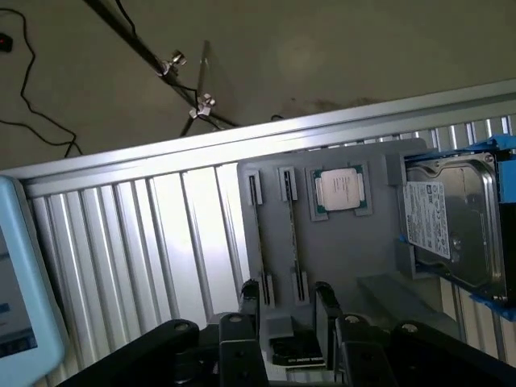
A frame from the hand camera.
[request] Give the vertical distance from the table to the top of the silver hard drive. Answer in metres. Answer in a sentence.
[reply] It reaches 0.153 metres.
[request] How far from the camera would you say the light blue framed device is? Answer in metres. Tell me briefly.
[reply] About 0.323 metres.
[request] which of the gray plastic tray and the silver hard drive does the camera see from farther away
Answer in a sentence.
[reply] The gray plastic tray is the more distant one.
